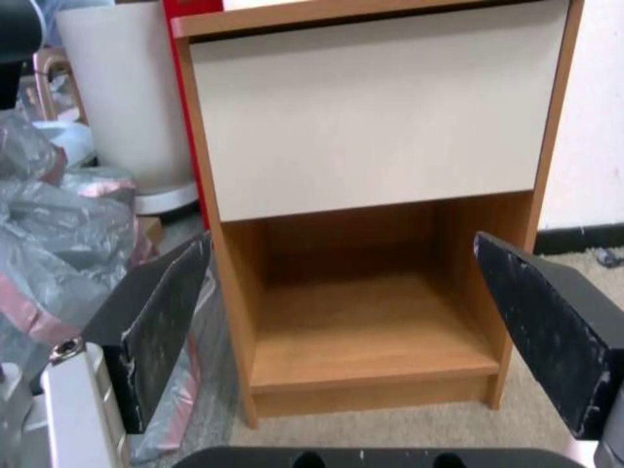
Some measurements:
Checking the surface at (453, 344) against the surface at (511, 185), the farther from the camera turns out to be the surface at (453, 344).
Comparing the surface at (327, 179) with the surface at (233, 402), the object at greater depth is the surface at (233, 402).
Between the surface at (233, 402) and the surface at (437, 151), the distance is 43.0 centimeters.
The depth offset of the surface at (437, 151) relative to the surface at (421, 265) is -30.5 centimeters.
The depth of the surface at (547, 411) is 47.5 centimeters.
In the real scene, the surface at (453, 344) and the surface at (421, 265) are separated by 17.1 centimeters, point to point.
